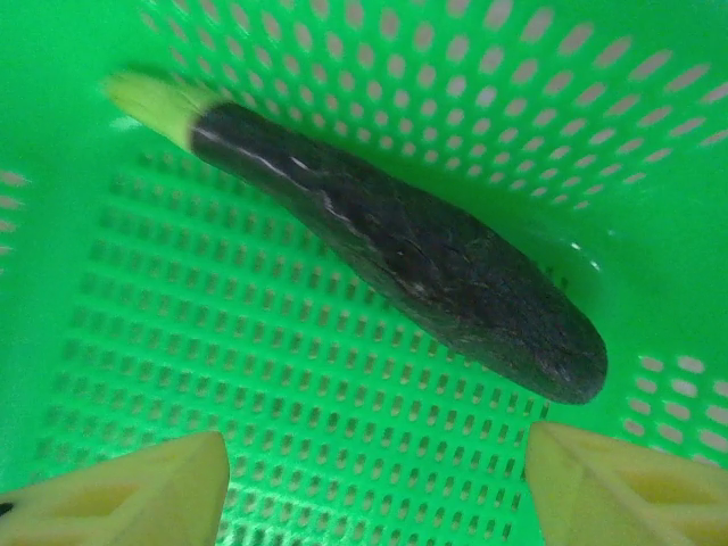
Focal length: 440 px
[request] For the dark eggplant at (x=398, y=250) and the green basket at (x=228, y=375), whose distance to the camera is larger? Answer in a sentence.
[reply] It would be the green basket.
[request] Which is closer to where the photo was taken from, the spot at pixel (x=243, y=465) or the spot at pixel (x=586, y=182)? Answer in a sentence.
[reply] The spot at pixel (x=586, y=182) is closer to the camera.
[request] the spot at pixel (x=42, y=267) further than 7.4 inches from cam
Reply YES or NO.
[reply] NO
[request] Check whether the distance from the camera to the spot at pixel (x=241, y=425) is below 3.2 inches. Reply YES or NO.
[reply] NO
[request] Please tell me whether the spot at pixel (x=172, y=522) or the spot at pixel (x=461, y=520) is farther from the camera. Answer in a sentence.
[reply] The spot at pixel (x=461, y=520) is the farther one.
[request] Checking: how far is the spot at pixel (x=232, y=212) from my camera right now? Tell me briefly.
[reply] Roughly 5.9 inches from the viewpoint.
[request] The dark eggplant at (x=398, y=250) and the spot at pixel (x=172, y=522): distance? Tell me briefly.
[reply] roughly 3.2 inches
